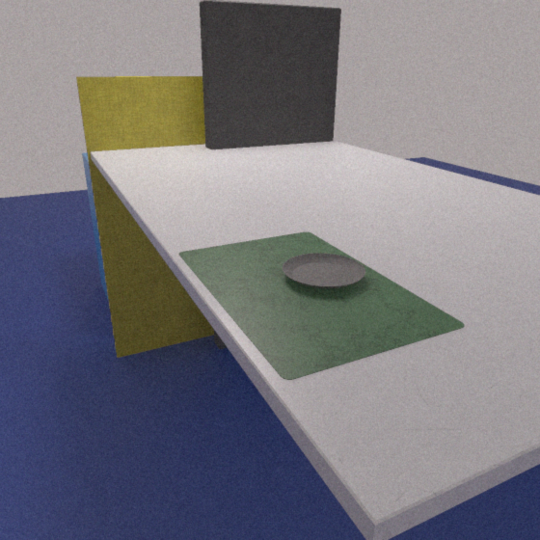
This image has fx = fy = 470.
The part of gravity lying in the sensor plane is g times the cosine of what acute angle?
Approx. 24 degrees
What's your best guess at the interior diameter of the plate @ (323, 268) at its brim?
Approx. 13.0 cm
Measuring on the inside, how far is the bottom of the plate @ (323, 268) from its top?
Approx. 1.1 cm
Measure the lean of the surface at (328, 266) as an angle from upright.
Approx. 88 degrees
